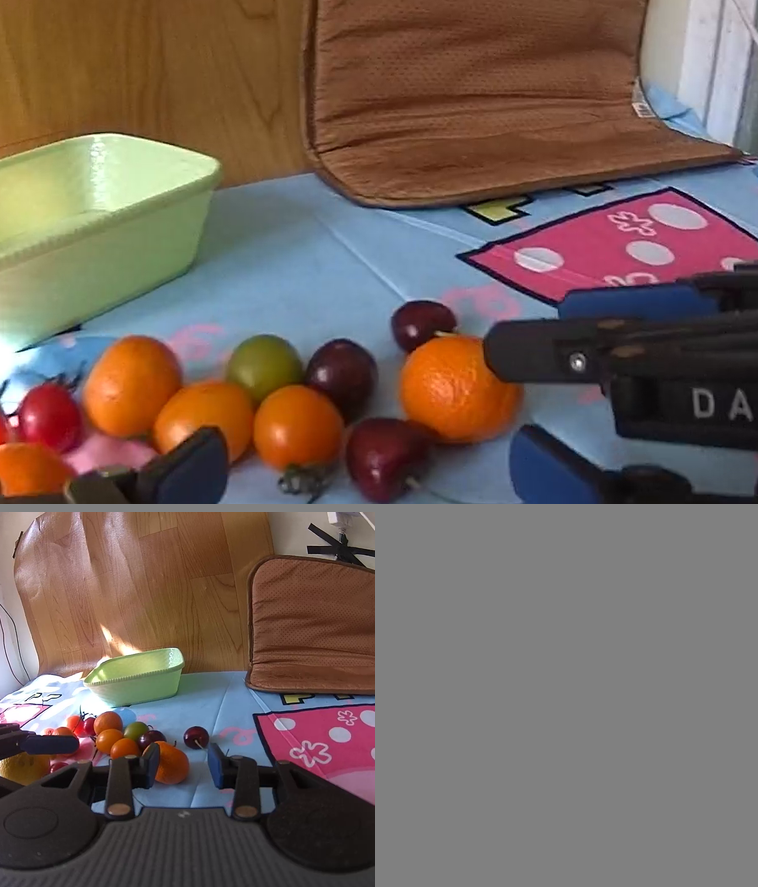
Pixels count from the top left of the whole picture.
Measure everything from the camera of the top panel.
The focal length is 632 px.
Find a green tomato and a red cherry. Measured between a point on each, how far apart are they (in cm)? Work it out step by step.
Green tomato: pixel (266, 367), depth ≈ 21.7 cm
Red cherry: pixel (384, 459), depth ≈ 18.5 cm
Gap in the image plane ≈ 4.8 cm
Depth gap = 21.7 - 18.5 = 3.2 cm
Distance = √(gap in the image plane² + depth gap²) = √(4.8² + 3.2²) = 5.8 cm
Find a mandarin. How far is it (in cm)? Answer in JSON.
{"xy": [460, 401], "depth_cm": 19.3}
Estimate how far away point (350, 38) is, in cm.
46.2
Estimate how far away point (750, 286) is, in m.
0.169
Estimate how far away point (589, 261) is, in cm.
33.1
